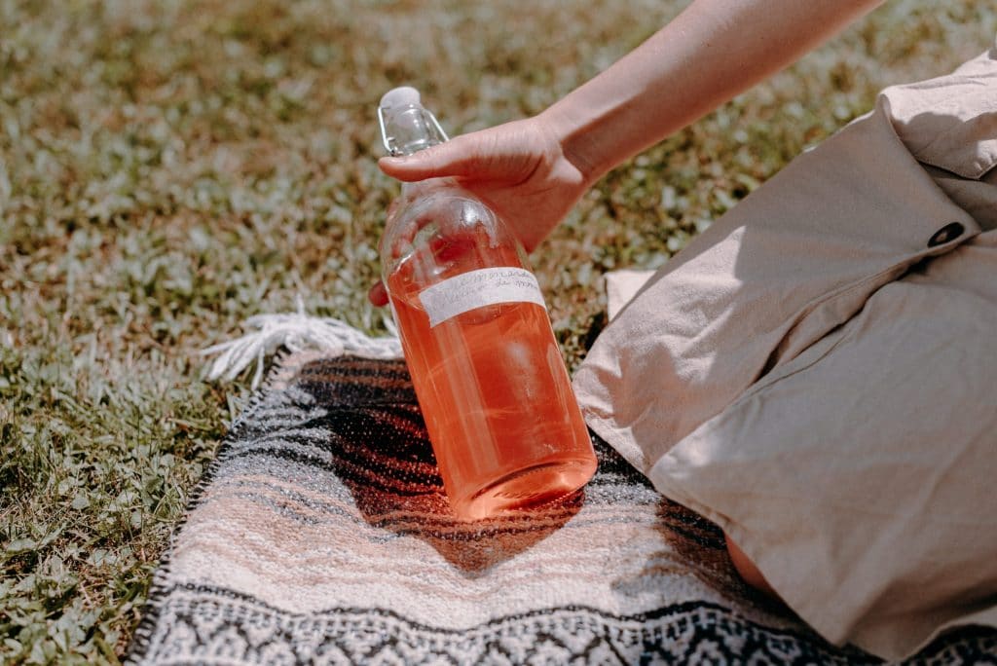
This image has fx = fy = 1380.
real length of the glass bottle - 29.0 centimetres
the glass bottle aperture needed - 9.7 centimetres
